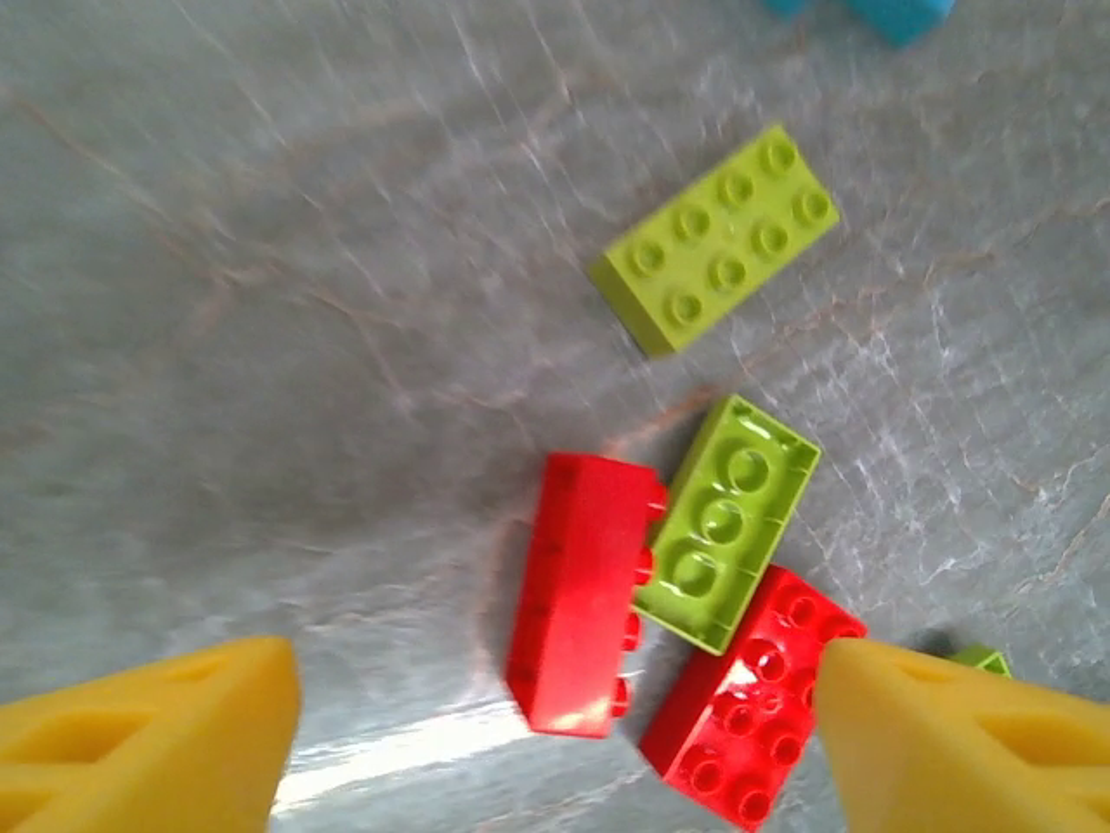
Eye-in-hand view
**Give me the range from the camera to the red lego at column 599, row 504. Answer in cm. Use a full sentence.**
From the lens, the red lego at column 599, row 504 is about 15.7 cm away.

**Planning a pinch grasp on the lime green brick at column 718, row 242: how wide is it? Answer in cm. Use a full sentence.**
Edge to edge, the lime green brick at column 718, row 242 spans 3.2 cm.

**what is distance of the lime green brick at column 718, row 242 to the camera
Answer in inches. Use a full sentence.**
The lime green brick at column 718, row 242 sits 7.0 in from the camera.

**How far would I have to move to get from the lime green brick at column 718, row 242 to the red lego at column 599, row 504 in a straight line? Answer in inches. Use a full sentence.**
As the crow flies, the lime green brick at column 718, row 242 to the red lego at column 599, row 504 is 3.0 in.

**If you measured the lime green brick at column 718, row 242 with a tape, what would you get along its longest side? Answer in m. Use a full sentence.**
The actual length of the lime green brick at column 718, row 242 is close to 0.065 m.

